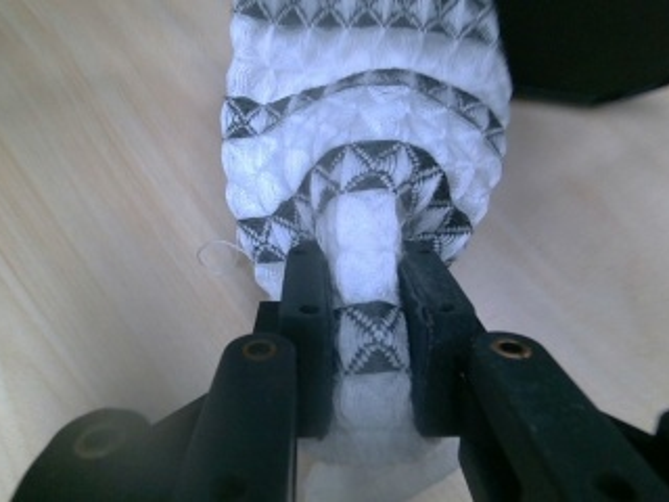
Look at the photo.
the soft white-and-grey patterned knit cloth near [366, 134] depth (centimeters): 9.6
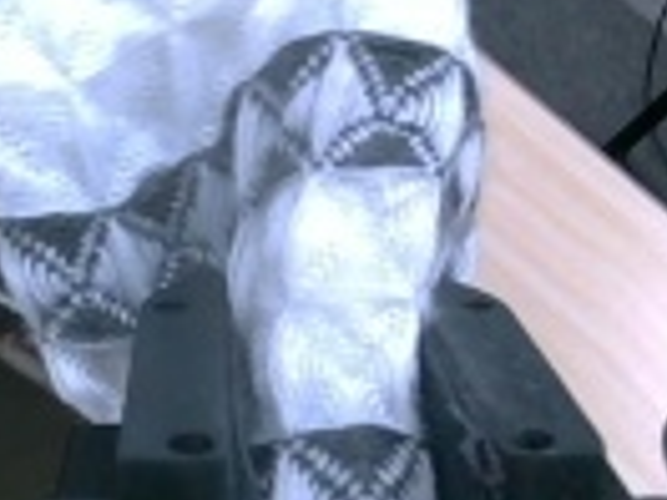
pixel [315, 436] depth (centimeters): 8.6
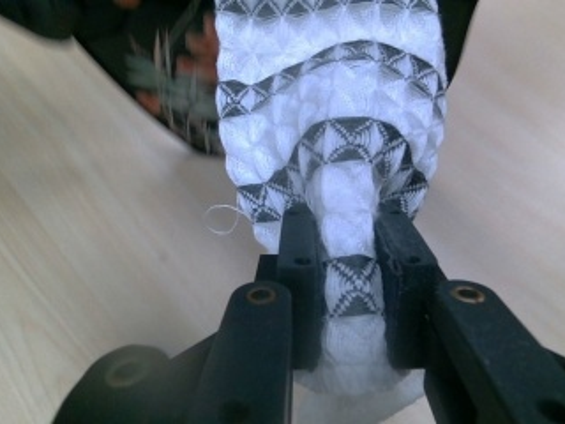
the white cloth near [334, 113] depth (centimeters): 9.2
